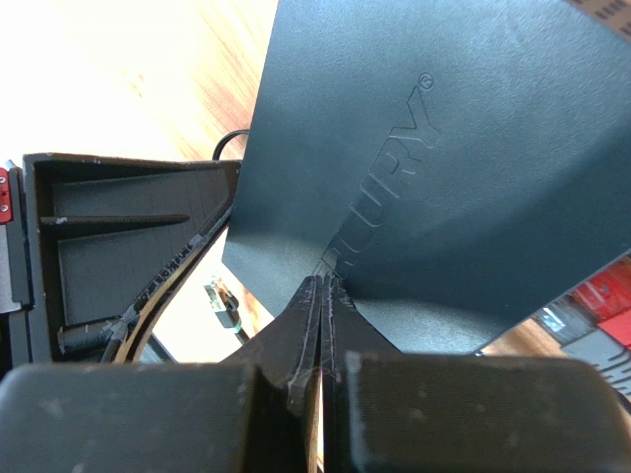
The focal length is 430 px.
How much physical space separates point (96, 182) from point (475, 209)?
13.3cm

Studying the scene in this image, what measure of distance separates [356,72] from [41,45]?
0.918 ft

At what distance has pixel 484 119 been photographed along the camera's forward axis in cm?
8.5

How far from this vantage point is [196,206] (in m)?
0.17

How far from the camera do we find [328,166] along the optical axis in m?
0.12

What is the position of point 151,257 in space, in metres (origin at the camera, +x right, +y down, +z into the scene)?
(-0.060, 0.008, 0.157)

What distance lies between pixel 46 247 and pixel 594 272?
6.03 inches

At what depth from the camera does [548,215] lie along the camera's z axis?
0.09 metres

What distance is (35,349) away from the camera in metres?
0.12

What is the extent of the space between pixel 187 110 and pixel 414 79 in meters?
0.15

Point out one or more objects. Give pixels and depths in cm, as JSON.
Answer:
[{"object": "switch box", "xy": [500, 148], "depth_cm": 8.5}]

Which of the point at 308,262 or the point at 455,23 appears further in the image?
the point at 308,262

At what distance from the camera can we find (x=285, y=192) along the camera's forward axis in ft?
0.47

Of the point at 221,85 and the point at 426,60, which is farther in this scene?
the point at 221,85

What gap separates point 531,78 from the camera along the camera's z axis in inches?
2.95

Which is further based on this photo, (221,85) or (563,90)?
(221,85)

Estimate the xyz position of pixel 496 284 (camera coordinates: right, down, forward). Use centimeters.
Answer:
(4.4, 1.2, 10.2)

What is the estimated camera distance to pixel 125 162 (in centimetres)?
15.6
